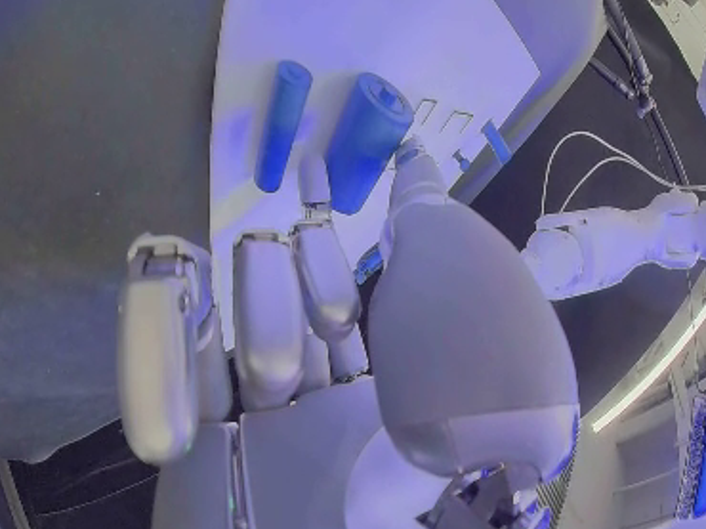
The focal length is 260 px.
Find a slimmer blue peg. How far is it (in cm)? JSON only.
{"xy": [283, 123], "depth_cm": 9.3}
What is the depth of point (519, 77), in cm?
24.9
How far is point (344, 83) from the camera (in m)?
0.116
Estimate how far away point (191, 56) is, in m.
0.067
